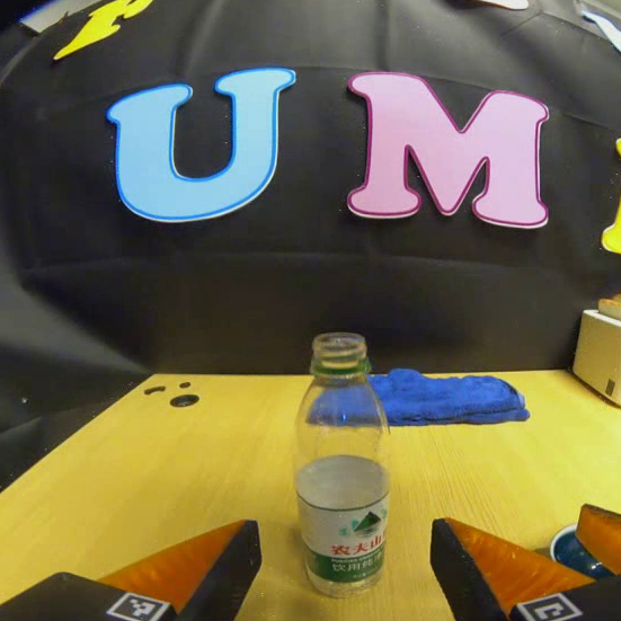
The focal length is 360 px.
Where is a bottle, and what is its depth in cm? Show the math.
Position in the image: (340, 475)
Edge pixels: (294, 464), (383, 464)
Apparent span = 383 - 294 = 89 px
True span ≈ 5.0 cm
Depth = focal length × true span / apparent span = 360 × 5.0 / 89 = 20.2 cm
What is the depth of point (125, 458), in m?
0.41
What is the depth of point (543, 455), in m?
0.41
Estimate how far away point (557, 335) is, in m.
0.65
